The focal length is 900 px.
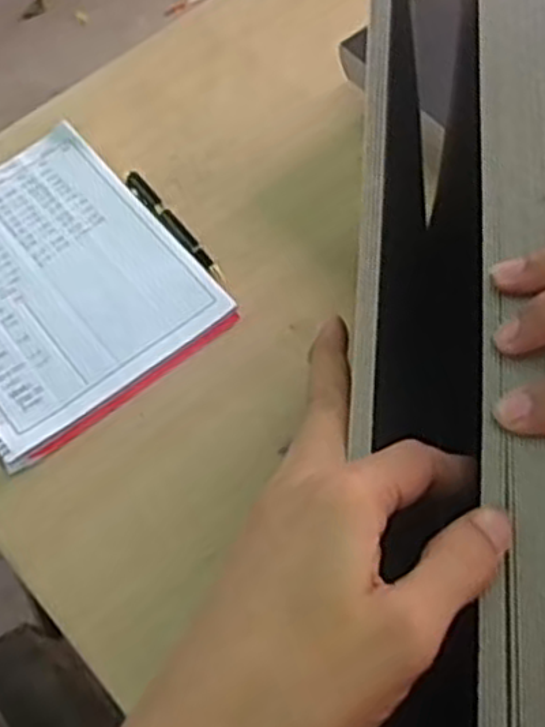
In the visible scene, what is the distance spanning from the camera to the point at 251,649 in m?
0.231

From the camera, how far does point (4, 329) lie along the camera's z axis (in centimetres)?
83.6

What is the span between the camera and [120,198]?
88.6 cm

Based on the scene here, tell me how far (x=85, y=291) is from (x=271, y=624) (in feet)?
2.102

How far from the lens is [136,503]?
73.4 centimetres

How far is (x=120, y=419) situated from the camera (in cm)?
77.4

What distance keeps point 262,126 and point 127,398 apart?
31.6 cm

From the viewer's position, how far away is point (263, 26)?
39.80 inches

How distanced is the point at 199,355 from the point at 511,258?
0.499 metres

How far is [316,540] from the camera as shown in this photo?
245mm

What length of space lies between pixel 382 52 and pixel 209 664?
0.857 feet

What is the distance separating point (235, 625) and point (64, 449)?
1.811 ft

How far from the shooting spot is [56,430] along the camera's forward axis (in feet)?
2.547

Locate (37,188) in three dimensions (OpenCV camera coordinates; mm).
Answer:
(-222, -170, 908)

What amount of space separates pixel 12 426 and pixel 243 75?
0.440 m

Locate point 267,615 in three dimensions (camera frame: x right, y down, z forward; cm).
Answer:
(0.0, 6.4, 23.5)

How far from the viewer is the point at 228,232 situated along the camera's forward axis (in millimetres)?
849

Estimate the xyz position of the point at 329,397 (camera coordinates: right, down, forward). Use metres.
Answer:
(0.020, 0.011, 0.309)
